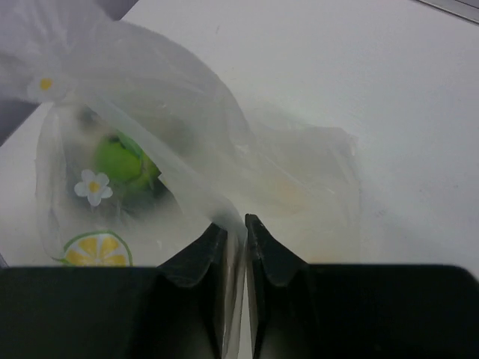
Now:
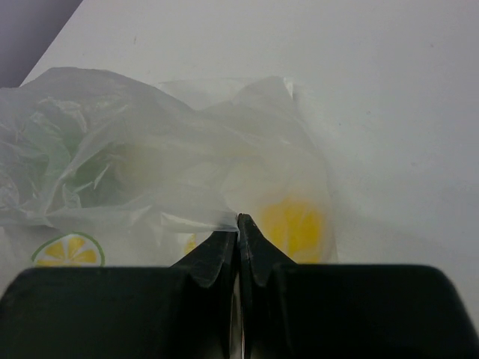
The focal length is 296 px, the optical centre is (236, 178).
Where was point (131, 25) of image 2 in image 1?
[217, 15]
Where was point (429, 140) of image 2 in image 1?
out of view
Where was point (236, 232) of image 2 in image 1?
on the gripper
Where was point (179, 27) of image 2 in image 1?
[268, 31]
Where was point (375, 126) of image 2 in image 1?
[458, 208]
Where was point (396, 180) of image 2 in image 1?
hidden
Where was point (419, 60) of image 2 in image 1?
out of view
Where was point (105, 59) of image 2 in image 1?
[183, 46]
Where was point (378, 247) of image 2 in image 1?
hidden
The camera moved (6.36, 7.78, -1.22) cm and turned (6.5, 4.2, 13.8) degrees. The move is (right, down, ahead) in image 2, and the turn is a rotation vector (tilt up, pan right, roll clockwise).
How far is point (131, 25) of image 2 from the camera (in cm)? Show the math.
Match in image 1: (217, 15)
Lens distortion: small
Corrected for the turn = (217, 15) rotated by (-6.5, -4.2, -13.8) degrees = (164, 66)
Disparity in y = 66 - 25 = 41 px
Pixels from centre = 66 - 178 = -112 px
Depth = (focal length * move down - pixels from centre * move ahead) / disparity = (296 * 7.78 - (-112) * (-1.22)) / 41 = (2302.88 - 136.64) / 41 = 2166.24 / 41 = 52.8 cm
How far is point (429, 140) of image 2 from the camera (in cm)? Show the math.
Match in image 1: out of view, so can't triangulate
Estimated depth ~ 34.0 cm
